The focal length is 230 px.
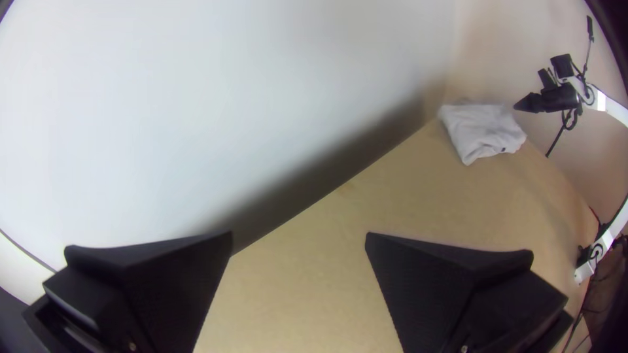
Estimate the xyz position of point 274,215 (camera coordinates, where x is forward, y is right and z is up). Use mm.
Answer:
(790, -84, -122)

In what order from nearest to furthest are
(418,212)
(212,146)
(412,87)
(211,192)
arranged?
(418,212)
(212,146)
(211,192)
(412,87)

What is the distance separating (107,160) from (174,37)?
11.57 inches

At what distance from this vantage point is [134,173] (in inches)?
16.53

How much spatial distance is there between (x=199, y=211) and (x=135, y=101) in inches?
14.13

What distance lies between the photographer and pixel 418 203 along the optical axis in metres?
0.433

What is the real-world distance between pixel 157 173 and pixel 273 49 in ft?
1.257

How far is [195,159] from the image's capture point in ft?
1.624

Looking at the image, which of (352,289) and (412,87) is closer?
(352,289)

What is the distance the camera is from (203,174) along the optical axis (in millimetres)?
530

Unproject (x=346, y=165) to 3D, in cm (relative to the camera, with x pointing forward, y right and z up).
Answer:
(82.7, 17.9, 5.7)

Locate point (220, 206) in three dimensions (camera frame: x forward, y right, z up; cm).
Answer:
(62.9, -22.6, -7.6)

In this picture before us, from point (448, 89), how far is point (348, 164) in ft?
2.403

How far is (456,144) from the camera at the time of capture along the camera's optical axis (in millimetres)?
474

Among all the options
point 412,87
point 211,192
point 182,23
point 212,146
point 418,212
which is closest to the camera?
point 182,23

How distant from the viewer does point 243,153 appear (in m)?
0.558

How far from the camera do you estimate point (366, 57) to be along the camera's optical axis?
0.551 metres

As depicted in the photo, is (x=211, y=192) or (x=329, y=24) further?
(x=211, y=192)

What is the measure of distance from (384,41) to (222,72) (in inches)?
18.73

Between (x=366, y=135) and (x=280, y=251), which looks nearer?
(x=280, y=251)

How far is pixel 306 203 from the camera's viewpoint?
2.772 ft

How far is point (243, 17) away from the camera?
0.340 metres

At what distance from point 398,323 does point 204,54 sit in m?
0.465
